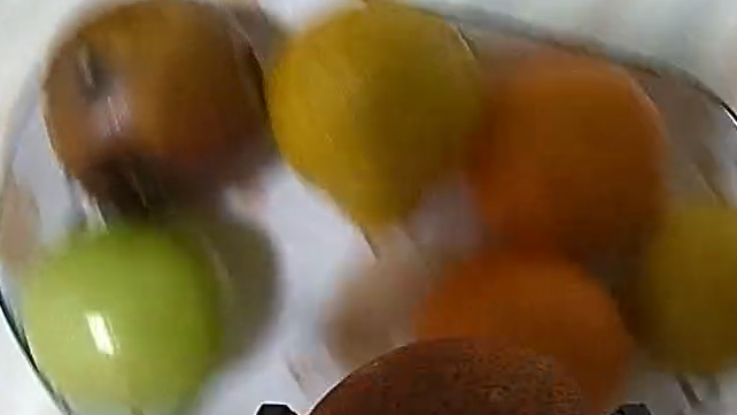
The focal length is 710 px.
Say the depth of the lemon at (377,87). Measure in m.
From where the picture was taken, the lemon at (377,87) is about 0.176 m away.
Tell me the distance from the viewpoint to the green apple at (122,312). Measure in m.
Looking through the camera, the green apple at (122,312) is about 0.162 m away.
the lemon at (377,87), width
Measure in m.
Width-wise, the lemon at (377,87) comes in at 0.058 m.
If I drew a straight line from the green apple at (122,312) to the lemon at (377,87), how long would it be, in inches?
The vector from the green apple at (122,312) to the lemon at (377,87) has a length of 3.4 in.
